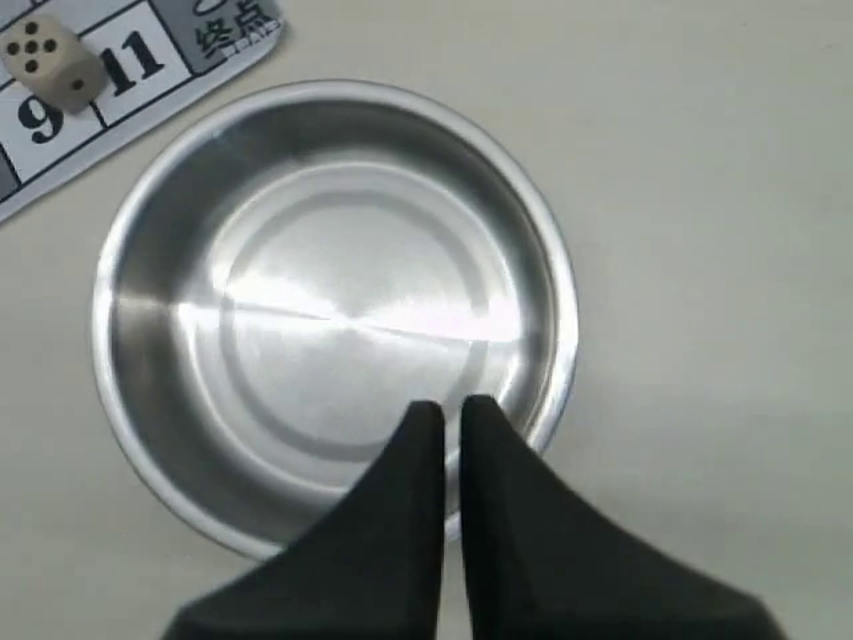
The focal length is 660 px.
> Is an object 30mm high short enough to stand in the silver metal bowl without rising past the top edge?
yes
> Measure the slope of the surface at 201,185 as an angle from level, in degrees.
76
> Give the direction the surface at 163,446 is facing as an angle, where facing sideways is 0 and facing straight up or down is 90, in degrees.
16
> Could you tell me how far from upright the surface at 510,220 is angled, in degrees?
15
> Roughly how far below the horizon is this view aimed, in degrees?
85
